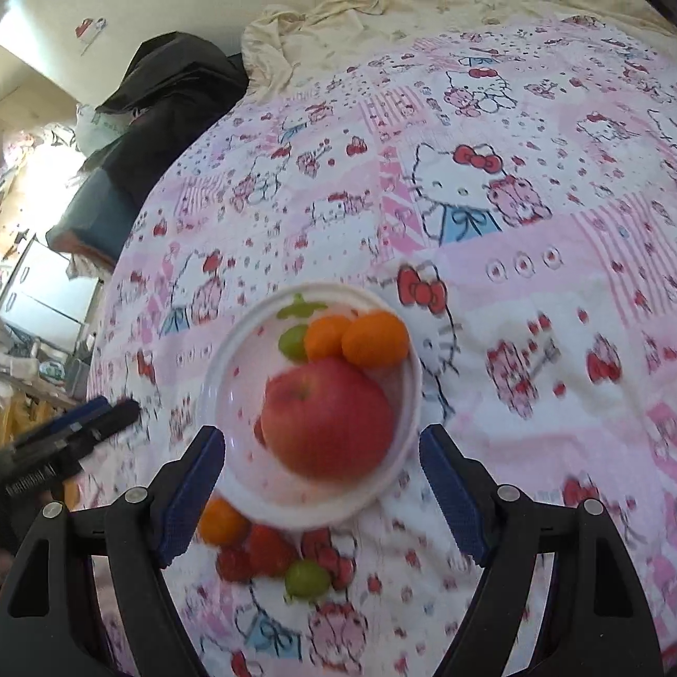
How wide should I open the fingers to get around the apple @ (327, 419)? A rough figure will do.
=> ~78 mm.
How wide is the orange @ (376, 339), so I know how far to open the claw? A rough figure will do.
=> ~43 mm.
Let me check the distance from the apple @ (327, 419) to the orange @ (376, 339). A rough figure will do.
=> ~58 mm.
